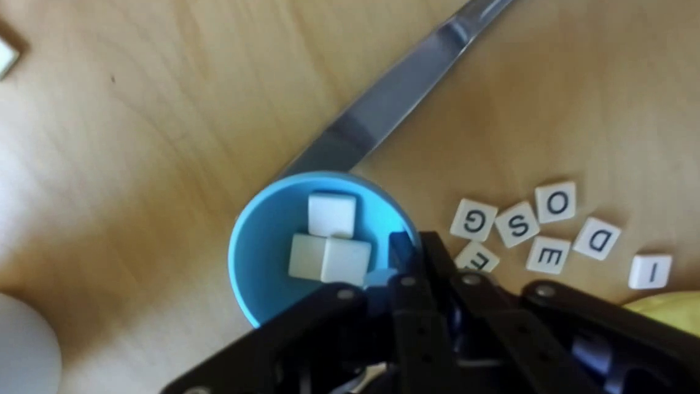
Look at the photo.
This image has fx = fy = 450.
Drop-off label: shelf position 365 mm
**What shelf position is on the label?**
The label gives a shelf position of 365 mm.

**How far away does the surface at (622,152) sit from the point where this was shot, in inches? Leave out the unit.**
8.8

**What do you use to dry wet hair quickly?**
A hair dryer

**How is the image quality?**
Bright but slightly soft

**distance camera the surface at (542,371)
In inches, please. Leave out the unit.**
3.3

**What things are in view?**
There is a blue cup with white tiles inside, loose letter tiles, a metal utensil, a black gripper, and parts of a white object and a yellow one.

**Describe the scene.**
A black gripper is at a blue cup holding a few white tiles on a light wooden surface. Several letter tiles lie to the right, and a shiny metal utensil extends toward the top. Parts of a white object and a yellow object show at the edges.

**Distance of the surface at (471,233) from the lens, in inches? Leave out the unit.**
8.9

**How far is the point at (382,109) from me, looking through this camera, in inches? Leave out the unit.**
8.0

